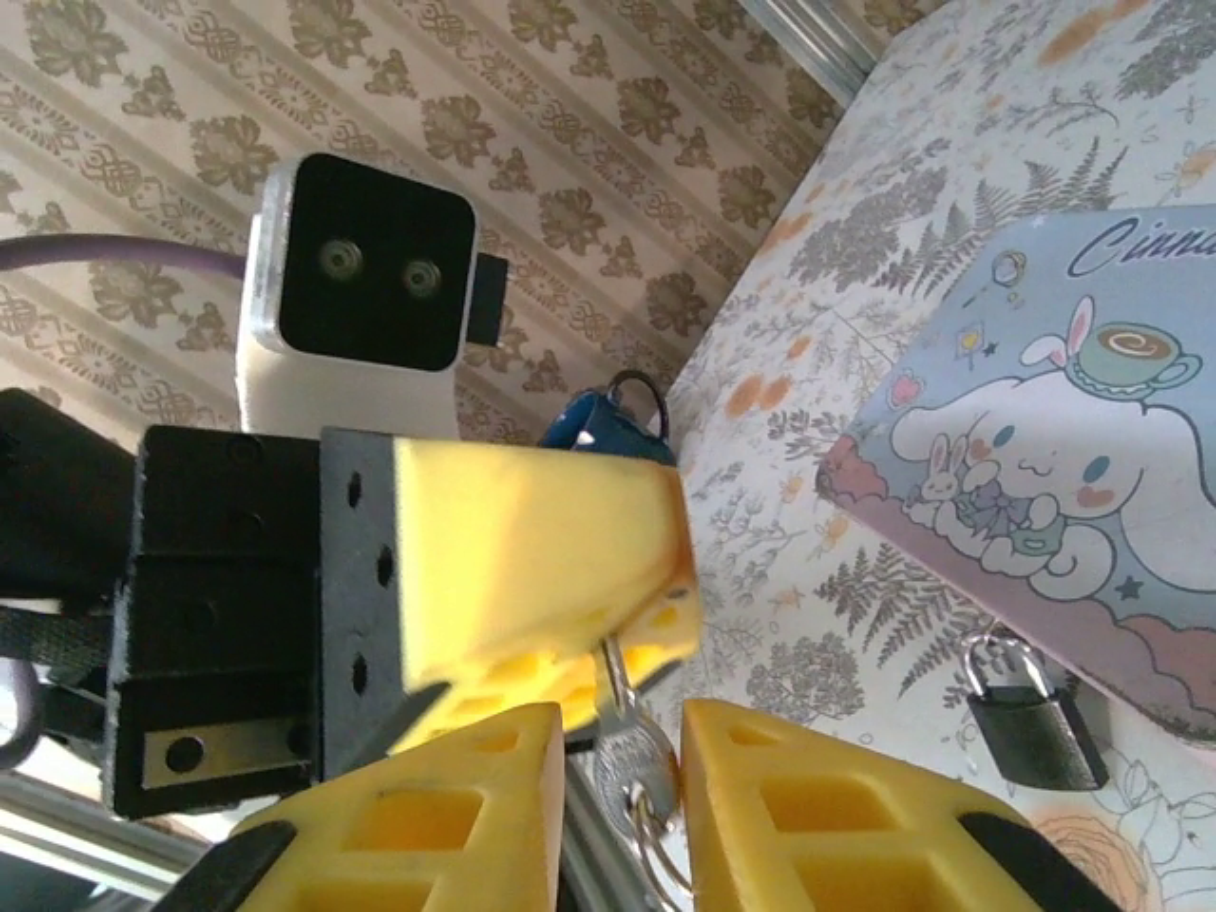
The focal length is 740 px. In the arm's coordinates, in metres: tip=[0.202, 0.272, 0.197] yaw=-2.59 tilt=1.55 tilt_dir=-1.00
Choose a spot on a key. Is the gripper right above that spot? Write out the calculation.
Key: at (635, 755)
Going straight down, the gripper lands at: (622, 738)
Gap right in the image: about -0.002 m
Gap up in the image: about 0.001 m
Image right, in the arm's axes = (cos(yaw), sin(yaw)) = (cos(-2.59), sin(-2.59)) = (-0.852, -0.524)
Image up, in the arm's axes = (-sin(yaw), cos(yaw)) = (0.524, -0.852)
Move = gap right * image right + gap up * image up = -0.002 * (-0.852, -0.524) + 0.001 * (0.524, -0.852) = (0.002, 0.000) m
New position = tip + move = (0.202, 0.272) + (0.002, 0.000) = (0.204, 0.272) m
Length of the move = sqrt(0.002^2 + 0.000^2) = 0.002 m
Lined up (within 0.02 m)? 0.002 < 0.02, so yes
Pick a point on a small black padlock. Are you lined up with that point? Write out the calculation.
Small black padlock: at (1032, 726)
Going straight down, the gripper lands at: (622, 738)
Gap right in the image: about 0.003 m
Gap up in the image: about 0.089 m
Image right, in the arm's axes = (cos(yaw), sin(yaw)) = (cos(-2.59), sin(-2.59)) = (-0.852, -0.524)
Image up, in the arm's axes = (-sin(yaw), cos(yaw)) = (0.524, -0.852)
Move = gap right * image right + gap up * image up = 0.003 * (-0.852, -0.524) + 0.089 * (0.524, -0.852) = (0.044, -0.077) m
New position = tip + move = (0.202, 0.272) + (0.044, -0.077) = (0.246, 0.195) m
Length of the move = sqrt(0.044^2 + (-0.077)^2) = 0.089 m
Lined up (within 0.02 m)? 0.089 >= 0.02, so no
